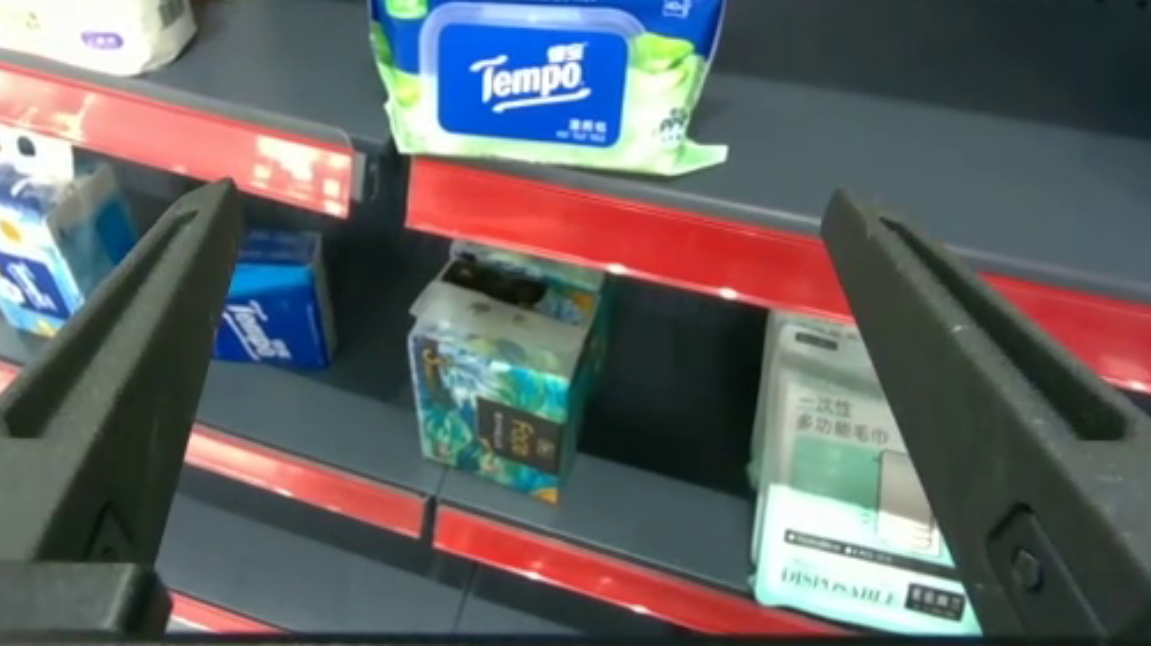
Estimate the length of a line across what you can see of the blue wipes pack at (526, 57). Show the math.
Physical size ≈ 17.2 cm
Opposite edges: (374, 50), (705, 67)
Apparent size = √((705 − 374)² + (67 − 50)²) = 331 px
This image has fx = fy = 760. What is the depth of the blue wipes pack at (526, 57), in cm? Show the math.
Depth = focal length × physical size / apparent size = 760 × 17.2 / 331 = 39.5 cm
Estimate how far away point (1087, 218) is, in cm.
38.2
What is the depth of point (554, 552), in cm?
66.4
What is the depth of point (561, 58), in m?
0.375
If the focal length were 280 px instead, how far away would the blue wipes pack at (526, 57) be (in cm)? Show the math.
Depth = focal length × physical size / apparent size = 280 × 17.2 / 331 = 14.5 cm
